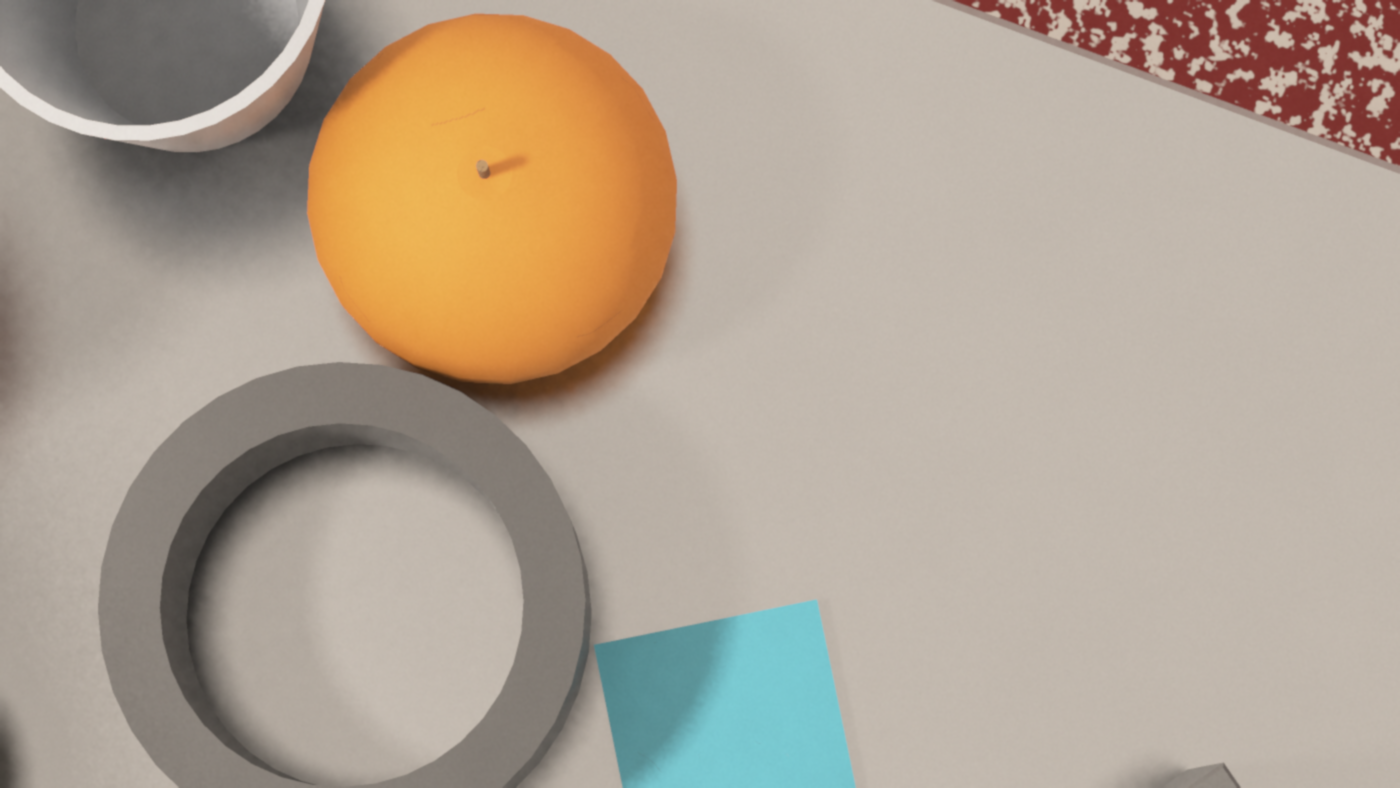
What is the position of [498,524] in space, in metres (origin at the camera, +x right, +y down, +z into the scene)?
(-0.044, 0.029, 0.999)

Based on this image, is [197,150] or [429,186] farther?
[197,150]

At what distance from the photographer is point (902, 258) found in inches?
39.56

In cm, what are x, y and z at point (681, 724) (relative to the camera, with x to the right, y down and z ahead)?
(-0.4, 7.2, 99.1)

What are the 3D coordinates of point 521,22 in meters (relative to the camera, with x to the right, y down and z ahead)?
(-0.038, -0.078, 0.957)

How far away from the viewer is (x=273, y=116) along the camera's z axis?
3.285 ft

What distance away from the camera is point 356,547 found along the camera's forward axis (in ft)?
3.276

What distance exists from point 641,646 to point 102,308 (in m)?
0.141

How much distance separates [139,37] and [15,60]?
70 mm

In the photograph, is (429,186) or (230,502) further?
(230,502)

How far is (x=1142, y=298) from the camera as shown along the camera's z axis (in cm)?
100.4

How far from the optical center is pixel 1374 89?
5.886 ft

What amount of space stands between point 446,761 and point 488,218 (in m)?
0.114

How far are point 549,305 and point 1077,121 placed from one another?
0.456 feet

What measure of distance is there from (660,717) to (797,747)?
0.031m

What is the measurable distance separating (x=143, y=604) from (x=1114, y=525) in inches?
8.41

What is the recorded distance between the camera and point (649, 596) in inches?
39.26

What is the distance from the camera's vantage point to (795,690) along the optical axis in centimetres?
99.1

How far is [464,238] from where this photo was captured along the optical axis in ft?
3.064

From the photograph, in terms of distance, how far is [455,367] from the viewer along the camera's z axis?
956 mm
